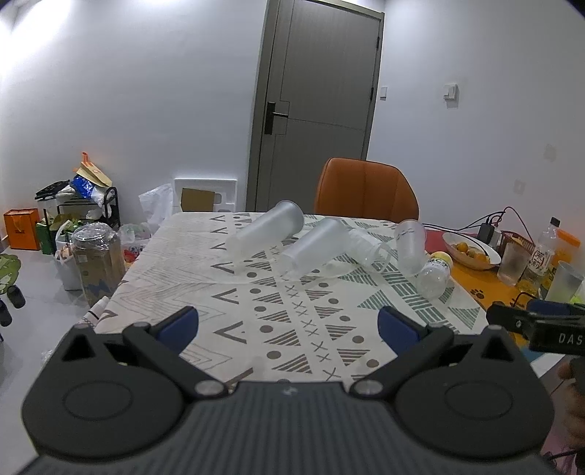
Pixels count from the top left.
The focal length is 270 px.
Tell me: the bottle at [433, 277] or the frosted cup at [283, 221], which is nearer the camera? the bottle
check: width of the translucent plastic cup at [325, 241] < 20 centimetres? yes
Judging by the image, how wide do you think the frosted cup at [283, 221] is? approximately 6.5 centimetres
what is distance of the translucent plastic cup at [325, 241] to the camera approximately 51.6 centimetres
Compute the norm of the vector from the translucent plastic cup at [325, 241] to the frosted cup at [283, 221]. approximately 11.0 centimetres
